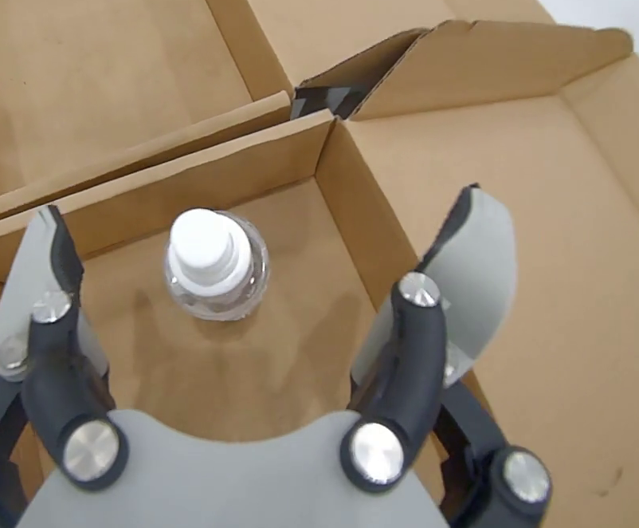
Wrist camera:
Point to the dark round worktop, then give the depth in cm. dark round worktop not visible
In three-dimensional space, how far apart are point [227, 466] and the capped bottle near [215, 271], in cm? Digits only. 5.0
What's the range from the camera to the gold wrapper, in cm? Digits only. can't see any gold wrapper
